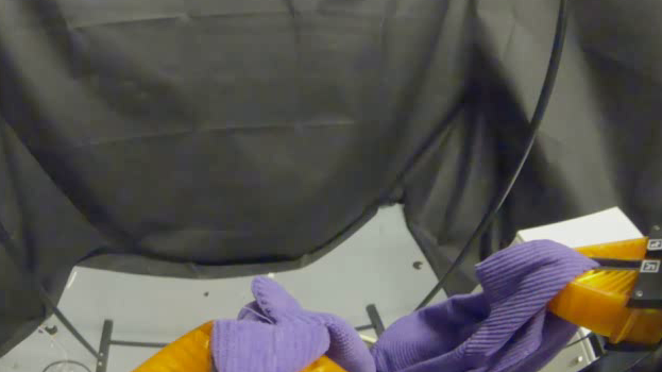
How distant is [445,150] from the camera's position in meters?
1.44

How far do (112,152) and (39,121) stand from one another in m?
0.24

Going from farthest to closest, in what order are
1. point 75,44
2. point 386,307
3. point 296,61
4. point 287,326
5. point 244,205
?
point 386,307, point 244,205, point 296,61, point 75,44, point 287,326

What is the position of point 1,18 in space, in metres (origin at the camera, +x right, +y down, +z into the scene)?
(-0.785, -0.473, 0.439)

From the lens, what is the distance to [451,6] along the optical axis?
3.543 feet

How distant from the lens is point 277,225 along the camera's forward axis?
121.2 cm

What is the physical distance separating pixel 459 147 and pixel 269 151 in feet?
2.83

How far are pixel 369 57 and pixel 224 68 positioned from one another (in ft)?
1.56

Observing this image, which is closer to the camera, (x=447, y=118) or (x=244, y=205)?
(x=244, y=205)

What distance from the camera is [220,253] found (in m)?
1.16

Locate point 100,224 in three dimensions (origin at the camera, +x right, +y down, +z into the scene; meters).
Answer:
(-0.710, 0.161, 0.887)

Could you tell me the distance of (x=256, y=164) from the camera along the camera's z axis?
102.7 cm

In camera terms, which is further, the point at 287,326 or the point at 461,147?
the point at 461,147

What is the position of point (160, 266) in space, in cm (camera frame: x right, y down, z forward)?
(-57.7, 34.1, 106.5)

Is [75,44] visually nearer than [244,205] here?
Yes

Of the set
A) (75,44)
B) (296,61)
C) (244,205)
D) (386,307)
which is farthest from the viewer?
(386,307)

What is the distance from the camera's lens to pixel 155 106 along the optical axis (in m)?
0.79

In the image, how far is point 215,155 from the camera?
37.23 inches

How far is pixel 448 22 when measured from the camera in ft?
3.64

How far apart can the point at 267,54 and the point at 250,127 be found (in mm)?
245

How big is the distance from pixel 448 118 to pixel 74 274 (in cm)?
157.5

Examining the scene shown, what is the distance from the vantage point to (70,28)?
577 mm

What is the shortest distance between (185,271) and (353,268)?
2.206 ft
